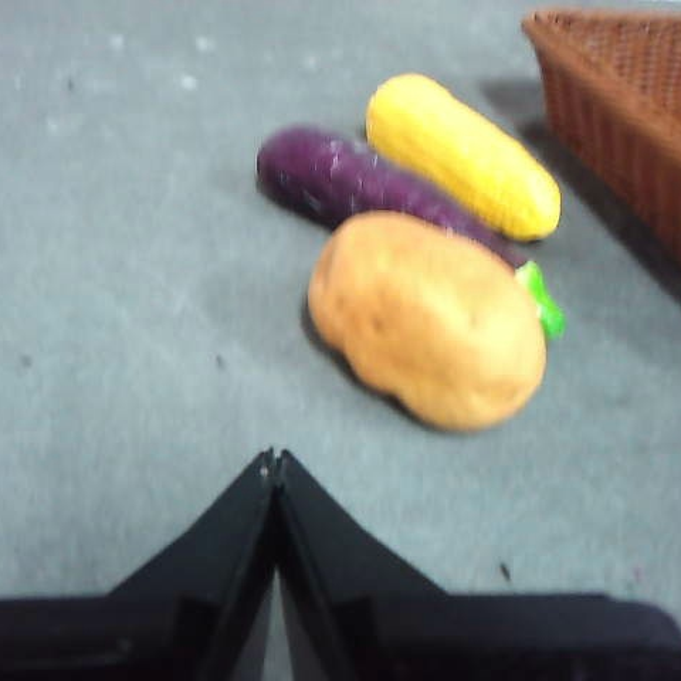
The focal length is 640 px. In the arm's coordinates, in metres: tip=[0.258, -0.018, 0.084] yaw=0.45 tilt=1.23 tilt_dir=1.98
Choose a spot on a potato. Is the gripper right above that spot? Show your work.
Potato: pixel (429, 321)
Going straight down, the gripper lands at: (251, 637)
Error right in the image ≈ 0.053 m
Error up in the image ≈ 0.080 m
Image right, in the arm's axes = (cos(yaw), sin(yaw)) = (cos(0.45), sin(0.45)) = (0.900, 0.435)
Image up, in the arm's axes = (-sin(yaw), cos(yaw)) = (-0.435, 0.900)
Move = error right × image right + error up × image up = 0.053 × (0.900, 0.435) + 0.080 × (-0.435, 0.900) = (0.013, 0.095) m
Goal = tip + move = (0.258, -0.018) + (0.013, 0.095) = (0.271, 0.077) m
Distance to move = √(0.013² + 0.095²) = 0.096 m
Lined up (within 0.02 m)? 0.096 ≥ 0.02, so no
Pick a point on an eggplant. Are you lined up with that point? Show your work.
Eggplant: pixel (355, 182)
Going straight down, the gripper lands at: (251, 637)
Error right in the image ≈ 0.042 m
Error up in the image ≈ 0.194 m
Image right, in the arm's axes = (cos(yaw), sin(yaw)) = (cos(0.45), sin(0.45)) = (0.900, 0.435)
Image up, in the arm's axes = (-sin(yaw), cos(yaw)) = (-0.435, 0.900)
Move = error right × image right + error up × image up = 0.042 × (0.900, 0.435) + 0.194 × (-0.435, 0.900) = (-0.047, 0.193) m
Goal = tip + move = (0.258, -0.018) + (-0.047, 0.193) = (0.211, 0.175) m
Distance to move = √((-0.047)² + 0.193²) = 0.199 m
Lined up (within 0.02 m)? 0.199 ≥ 0.02, so no
